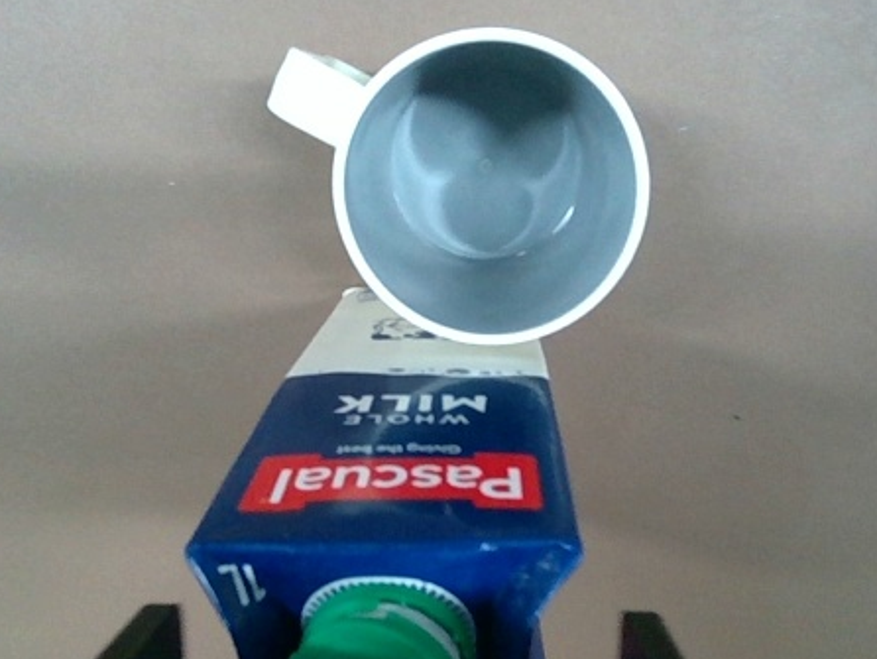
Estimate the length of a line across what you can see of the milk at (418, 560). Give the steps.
Physical size ≈ 6.5 cm
Edge pixels: (189, 560), (579, 560)
Apparent size = 579 - 189 = 390 px
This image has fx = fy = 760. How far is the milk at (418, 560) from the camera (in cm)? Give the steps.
Distance = focal length * physical size / apparent size = 760 * 6.5 / 390 = 12.7 cm
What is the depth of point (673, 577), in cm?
34.2
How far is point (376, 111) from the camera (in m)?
0.209
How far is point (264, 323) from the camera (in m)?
0.312
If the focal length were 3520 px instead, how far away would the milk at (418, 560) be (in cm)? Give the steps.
Distance = focal length * physical size / apparent size = 3520 * 6.5 / 390 = 58.7 cm
